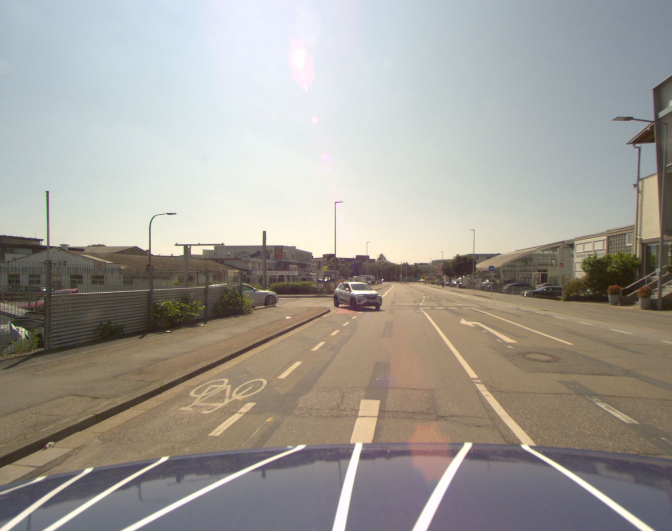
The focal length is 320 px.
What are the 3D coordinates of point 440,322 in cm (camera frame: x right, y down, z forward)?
(443, 239, 1320)

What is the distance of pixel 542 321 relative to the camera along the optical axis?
14.1 m

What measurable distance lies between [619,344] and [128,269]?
4526 cm

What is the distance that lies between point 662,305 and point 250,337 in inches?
766

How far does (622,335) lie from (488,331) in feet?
16.0

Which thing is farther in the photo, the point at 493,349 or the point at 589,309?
the point at 589,309

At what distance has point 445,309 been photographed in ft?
64.0

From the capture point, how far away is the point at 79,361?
247 inches

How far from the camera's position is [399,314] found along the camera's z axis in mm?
17260

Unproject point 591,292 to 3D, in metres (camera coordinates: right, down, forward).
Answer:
(18.76, 1.99, 22.24)

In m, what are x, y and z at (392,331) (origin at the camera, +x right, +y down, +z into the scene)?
(1.99, 2.30, 10.96)

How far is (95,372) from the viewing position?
225 inches

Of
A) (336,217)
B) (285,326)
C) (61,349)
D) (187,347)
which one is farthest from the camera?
(336,217)

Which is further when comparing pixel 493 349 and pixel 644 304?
pixel 644 304

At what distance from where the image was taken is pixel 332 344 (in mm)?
8462

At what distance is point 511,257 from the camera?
68.3m

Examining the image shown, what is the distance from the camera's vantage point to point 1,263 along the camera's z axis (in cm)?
4394

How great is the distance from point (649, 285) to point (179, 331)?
27137 mm

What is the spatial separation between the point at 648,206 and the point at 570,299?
762 centimetres

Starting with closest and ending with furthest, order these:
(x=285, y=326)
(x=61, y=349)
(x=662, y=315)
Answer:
(x=61, y=349) < (x=285, y=326) < (x=662, y=315)

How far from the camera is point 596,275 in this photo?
2203 cm

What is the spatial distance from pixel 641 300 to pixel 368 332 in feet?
49.0

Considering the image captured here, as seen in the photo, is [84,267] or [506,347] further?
[84,267]
